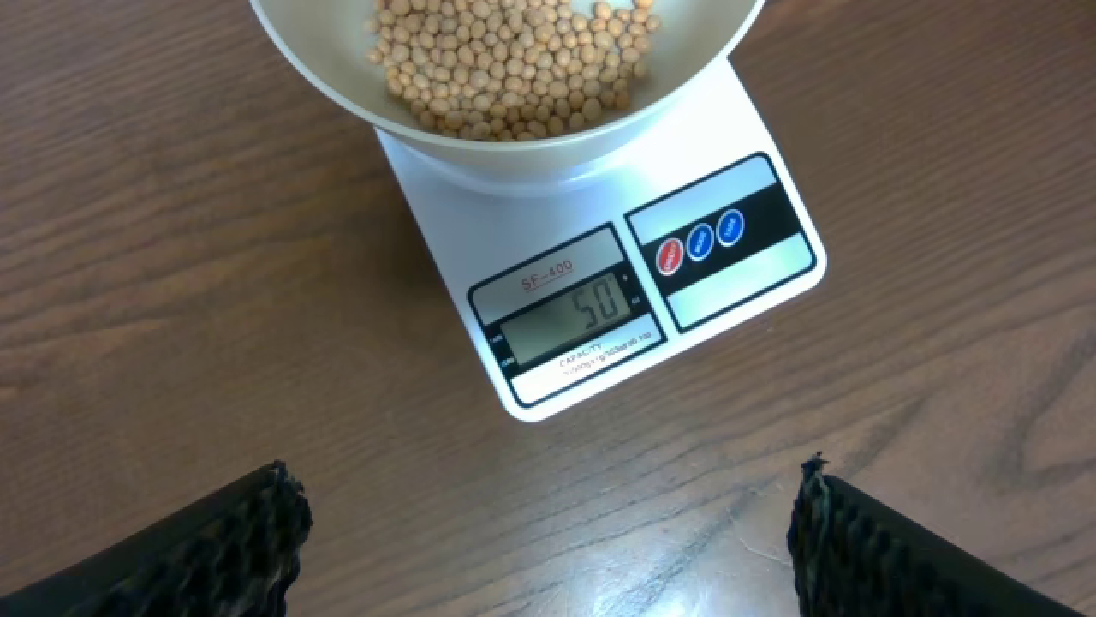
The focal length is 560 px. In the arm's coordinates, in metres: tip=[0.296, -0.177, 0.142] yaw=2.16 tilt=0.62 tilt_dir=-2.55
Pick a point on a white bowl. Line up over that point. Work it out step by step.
White bowl: at (314, 26)
Going straight down, the gripper lands at: (549, 443)
Gap right in the image ≈ -0.083 m
Gap up in the image ≈ 0.144 m
Image right, in the arm's axes = (cos(yaw), sin(yaw)) = (cos(2.16), sin(2.16)) = (-0.556, 0.831)
Image up, in the arm's axes = (-sin(yaw), cos(yaw)) = (-0.831, -0.556)
Move = gap right × image right + gap up × image up = -0.083 × (-0.556, 0.831) + 0.144 × (-0.831, -0.556) = (-0.074, -0.149) m
New position = tip + move = (0.296, -0.177) + (-0.074, -0.149) = (0.222, -0.326) m
Length of the move = √((-0.074)² + (-0.149)²) = 0.166 m
Lined up already (within 0.02 m)? 0.166 ≥ 0.02, so no
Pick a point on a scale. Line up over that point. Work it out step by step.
Scale: at (607, 259)
Going straight down, the gripper lands at: (549, 443)
Gap right in the image ≈ 0.024 m
Gap up in the image ≈ 0.077 m
Image right, in the arm's axes = (cos(yaw), sin(yaw)) = (cos(2.16), sin(2.16)) = (-0.556, 0.831)
Image up, in the arm's axes = (-sin(yaw), cos(yaw)) = (-0.831, -0.556)
Move = gap right × image right + gap up × image up = 0.024 × (-0.556, 0.831) + 0.077 × (-0.831, -0.556) = (-0.077, -0.023) m
New position = tip + move = (0.296, -0.177) + (-0.077, -0.023) = (0.219, -0.200) m
Length of the move = √((-0.077)² + (-0.023)²) = 0.080 m
Lined up already (within 0.02 m)? 0.080 ≥ 0.02, so no
